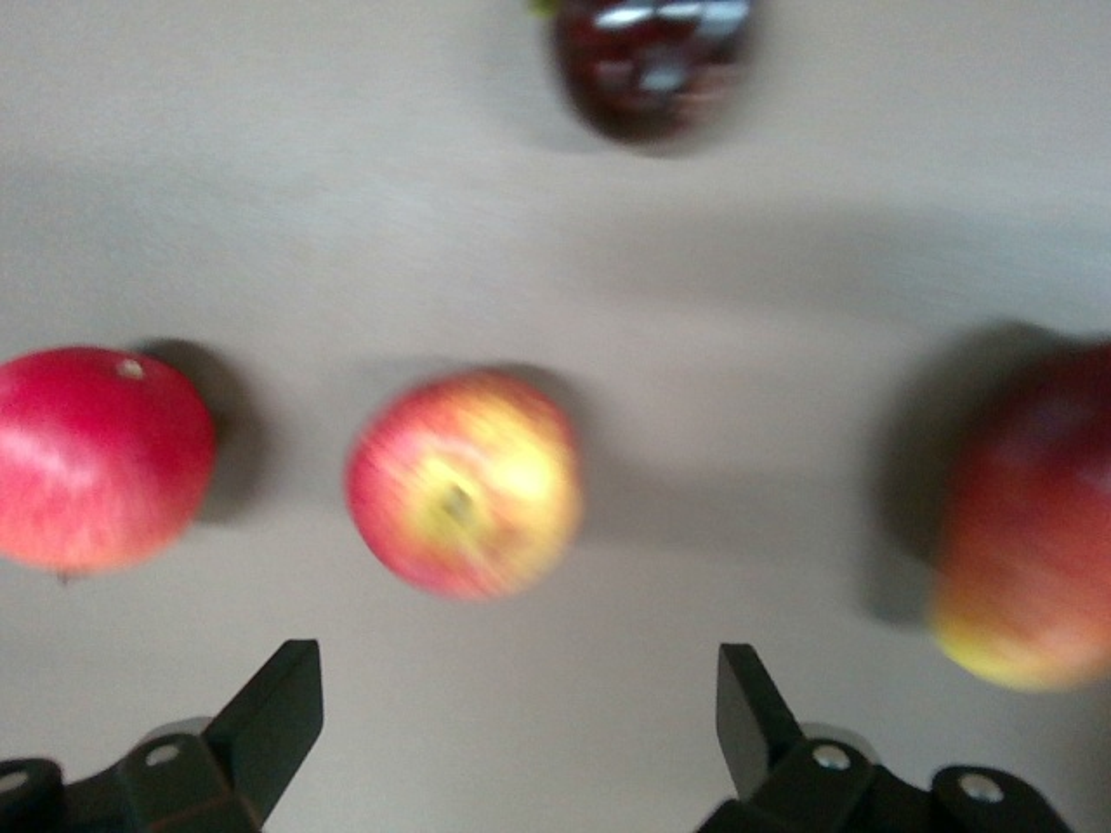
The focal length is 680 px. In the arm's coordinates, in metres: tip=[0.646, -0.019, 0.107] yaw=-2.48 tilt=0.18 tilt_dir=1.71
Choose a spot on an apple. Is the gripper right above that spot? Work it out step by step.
Apple: at (464, 485)
Going straight down, the gripper lands at: (559, 513)
Error right in the picture ≈ -0.021 m
Error up in the picture ≈ 0.034 m
Picture right, in the arm's axes = (cos(yaw), sin(yaw)) = (cos(-2.48), sin(-2.48)) = (-0.789, -0.614)
Picture up, in the arm's axes = (-sin(yaw), cos(yaw)) = (0.614, -0.789)
Move = error right · picture right + error up · picture up = -0.021 · (-0.789, -0.614) + 0.034 · (0.614, -0.789) = (0.037, -0.014) m
Goal = tip + move = (0.646, -0.019) + (0.037, -0.014) = (0.683, -0.033) m
Length of the move = √(0.037² + (-0.014)²) = 0.040 m
Lined up (within 0.02 m)? 0.040 ≥ 0.02, so no
